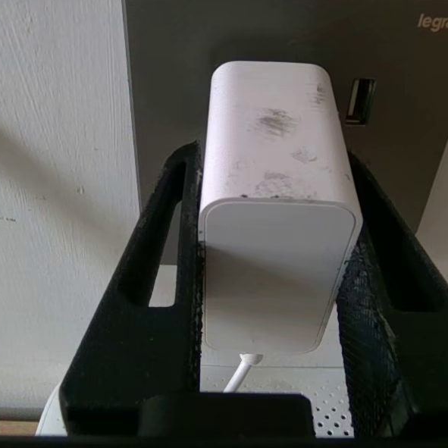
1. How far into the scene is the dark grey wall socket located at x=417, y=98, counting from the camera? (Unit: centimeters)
Around 12.9 centimeters.
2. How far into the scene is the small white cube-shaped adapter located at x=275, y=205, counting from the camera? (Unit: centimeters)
Around 9.0 centimeters.
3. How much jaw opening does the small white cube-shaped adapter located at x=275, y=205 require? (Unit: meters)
Around 0.030 meters.
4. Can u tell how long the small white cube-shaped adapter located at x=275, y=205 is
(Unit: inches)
Around 2.8 inches.
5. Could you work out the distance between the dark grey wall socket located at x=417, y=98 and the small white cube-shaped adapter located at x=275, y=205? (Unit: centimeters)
Around 6.3 centimeters.
